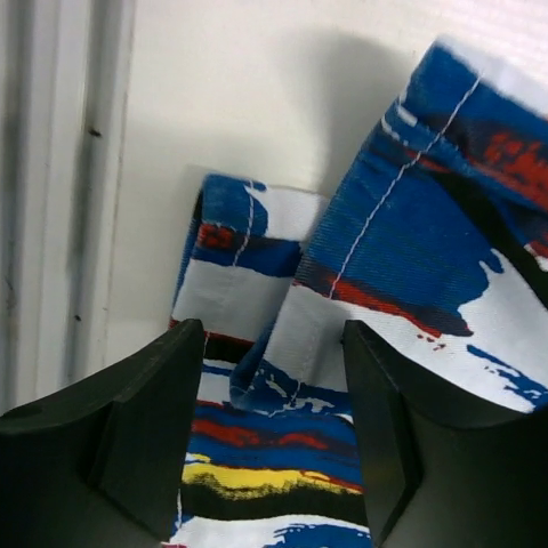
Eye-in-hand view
If the robot clears objects from right to left in the image, which does it pick first, the metal rail seen at x=34, y=228 or the leg hems seen at x=401, y=252?
Answer:
the leg hems
From the camera's angle, does the metal rail seen at x=34, y=228 head right if it's pushed away from the leg hems seen at x=401, y=252?
Answer:
no
